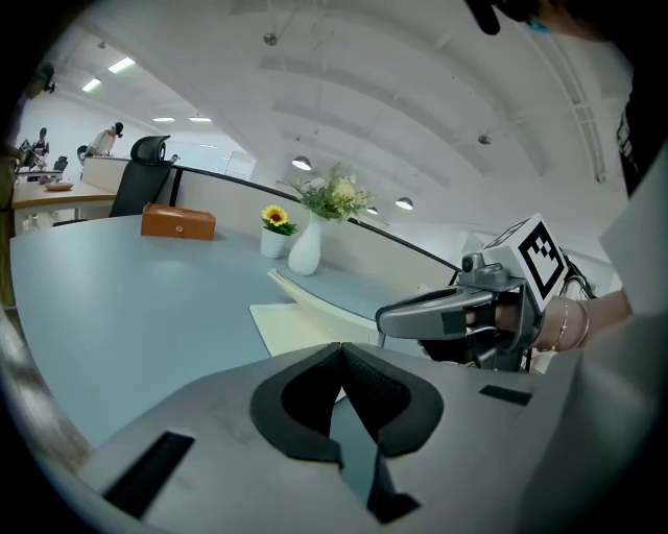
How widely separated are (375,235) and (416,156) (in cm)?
400.9

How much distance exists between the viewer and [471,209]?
11.312 feet

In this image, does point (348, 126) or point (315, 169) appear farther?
point (315, 169)

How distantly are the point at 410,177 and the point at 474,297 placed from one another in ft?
16.666

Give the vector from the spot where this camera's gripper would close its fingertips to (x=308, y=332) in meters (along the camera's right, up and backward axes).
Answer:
(-0.057, -0.061, -0.148)

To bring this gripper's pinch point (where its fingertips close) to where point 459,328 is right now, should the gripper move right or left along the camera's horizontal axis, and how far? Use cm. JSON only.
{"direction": "right", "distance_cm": 9.0}

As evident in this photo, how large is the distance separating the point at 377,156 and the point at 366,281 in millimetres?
4399

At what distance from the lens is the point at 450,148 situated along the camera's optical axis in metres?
2.565

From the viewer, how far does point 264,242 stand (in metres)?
0.529

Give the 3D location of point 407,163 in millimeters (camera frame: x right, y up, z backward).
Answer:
(1880, 2752, -3569)

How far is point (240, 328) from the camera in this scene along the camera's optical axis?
0.688ft

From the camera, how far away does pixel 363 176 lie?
439.9 centimetres

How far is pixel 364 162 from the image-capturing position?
13.410 feet

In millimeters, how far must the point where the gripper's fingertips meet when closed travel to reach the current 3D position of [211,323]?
210

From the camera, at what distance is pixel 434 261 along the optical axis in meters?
0.879

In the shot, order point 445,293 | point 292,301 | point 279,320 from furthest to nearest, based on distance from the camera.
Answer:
point 292,301 → point 279,320 → point 445,293

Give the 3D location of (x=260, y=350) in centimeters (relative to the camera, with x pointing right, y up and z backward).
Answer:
(-10.4, -11.6, -18.8)

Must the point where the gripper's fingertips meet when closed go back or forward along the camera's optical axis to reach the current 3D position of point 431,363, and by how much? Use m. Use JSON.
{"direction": "back", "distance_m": 0.046}

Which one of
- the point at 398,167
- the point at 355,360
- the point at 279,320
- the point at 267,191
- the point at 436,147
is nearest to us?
the point at 355,360

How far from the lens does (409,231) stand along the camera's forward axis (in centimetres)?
473.2

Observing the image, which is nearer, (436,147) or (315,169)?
(436,147)

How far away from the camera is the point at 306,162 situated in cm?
350.4

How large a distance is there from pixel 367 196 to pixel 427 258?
0.621 meters

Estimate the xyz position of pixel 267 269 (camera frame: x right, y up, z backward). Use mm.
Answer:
(-206, -10, -447)

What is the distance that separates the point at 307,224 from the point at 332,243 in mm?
152

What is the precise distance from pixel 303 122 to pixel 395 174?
9.518ft

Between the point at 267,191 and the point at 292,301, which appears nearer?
the point at 292,301
